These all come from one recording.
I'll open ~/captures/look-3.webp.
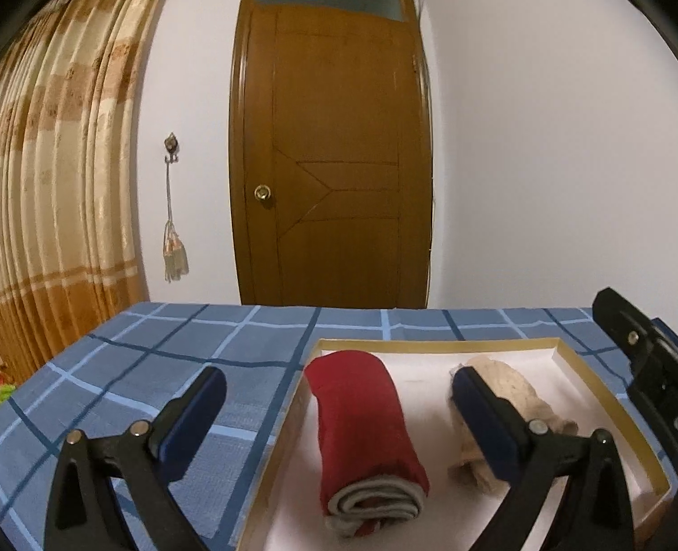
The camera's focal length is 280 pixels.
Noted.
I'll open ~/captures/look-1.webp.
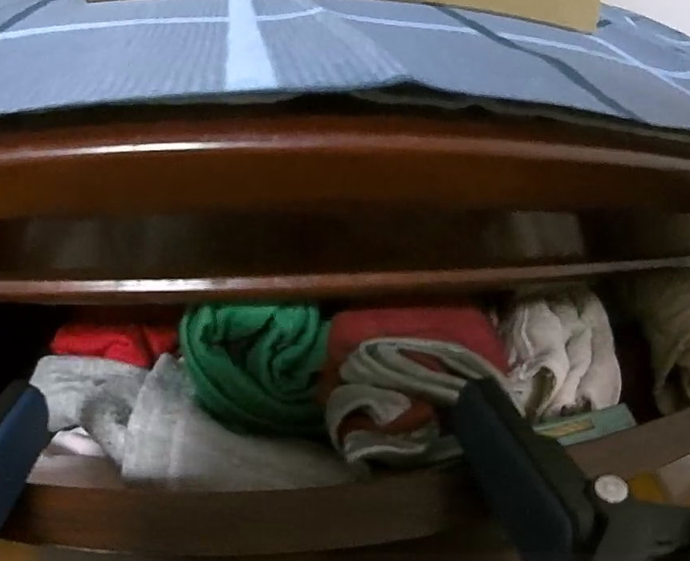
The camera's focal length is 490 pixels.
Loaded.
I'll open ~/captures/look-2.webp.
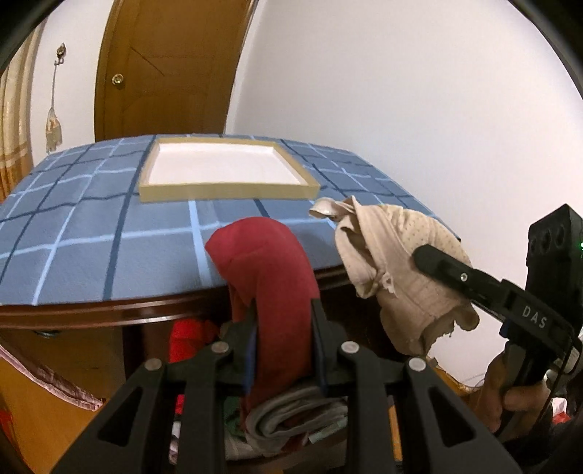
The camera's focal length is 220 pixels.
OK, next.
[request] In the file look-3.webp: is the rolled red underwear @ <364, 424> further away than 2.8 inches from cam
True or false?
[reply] True.
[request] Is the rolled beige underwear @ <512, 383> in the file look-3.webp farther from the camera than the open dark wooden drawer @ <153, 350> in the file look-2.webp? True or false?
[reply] False.
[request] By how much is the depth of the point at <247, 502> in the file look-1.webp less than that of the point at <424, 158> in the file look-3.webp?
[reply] 41.4 inches.
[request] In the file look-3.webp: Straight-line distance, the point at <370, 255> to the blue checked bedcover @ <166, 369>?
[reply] 40.2 inches.
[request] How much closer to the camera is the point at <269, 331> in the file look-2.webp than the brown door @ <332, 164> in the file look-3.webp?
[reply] 38.0 inches.
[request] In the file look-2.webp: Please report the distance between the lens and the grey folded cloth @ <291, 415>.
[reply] 3.4 inches.
